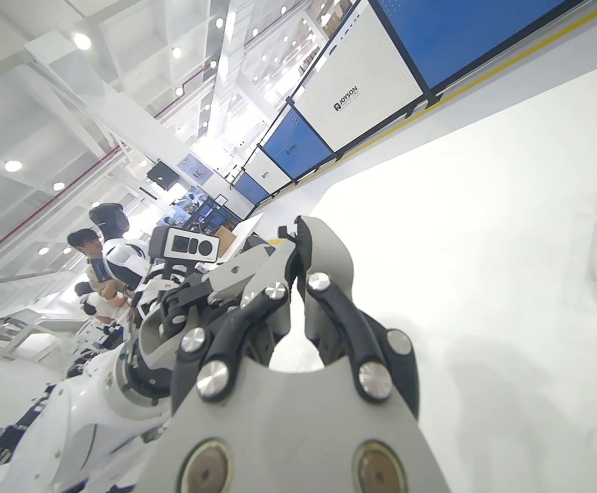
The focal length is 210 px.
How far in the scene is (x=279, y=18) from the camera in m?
4.813

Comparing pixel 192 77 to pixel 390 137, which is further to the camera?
pixel 192 77

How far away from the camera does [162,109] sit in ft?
14.286

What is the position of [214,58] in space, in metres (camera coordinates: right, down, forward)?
(-2.161, -3.739, 4.498)

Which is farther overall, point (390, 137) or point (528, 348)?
point (390, 137)

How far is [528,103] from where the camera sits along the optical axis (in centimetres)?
31.4

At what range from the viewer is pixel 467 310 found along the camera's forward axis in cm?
20.1

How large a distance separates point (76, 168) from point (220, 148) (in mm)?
2796

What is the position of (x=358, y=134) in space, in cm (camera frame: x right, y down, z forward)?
(61.2, -133.2, 285.4)

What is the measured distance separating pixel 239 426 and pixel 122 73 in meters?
5.348

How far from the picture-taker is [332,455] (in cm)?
4.6

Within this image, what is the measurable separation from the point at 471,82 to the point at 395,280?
245.5 centimetres

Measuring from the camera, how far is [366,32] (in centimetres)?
196.7

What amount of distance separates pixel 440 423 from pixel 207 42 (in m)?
5.971

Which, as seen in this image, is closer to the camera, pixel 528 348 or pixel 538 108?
pixel 528 348

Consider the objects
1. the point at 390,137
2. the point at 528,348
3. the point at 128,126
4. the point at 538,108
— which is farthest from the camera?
the point at 128,126

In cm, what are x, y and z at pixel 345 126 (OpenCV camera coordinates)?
(43.7, -143.2, 284.8)

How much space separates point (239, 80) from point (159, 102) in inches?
76.44

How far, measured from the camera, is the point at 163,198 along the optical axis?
4.489 metres

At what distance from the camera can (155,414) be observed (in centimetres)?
18.5

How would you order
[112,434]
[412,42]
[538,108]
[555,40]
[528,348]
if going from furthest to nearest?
[412,42], [555,40], [538,108], [112,434], [528,348]

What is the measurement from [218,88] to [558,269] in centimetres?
636.1

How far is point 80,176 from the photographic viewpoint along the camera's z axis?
401.3 cm
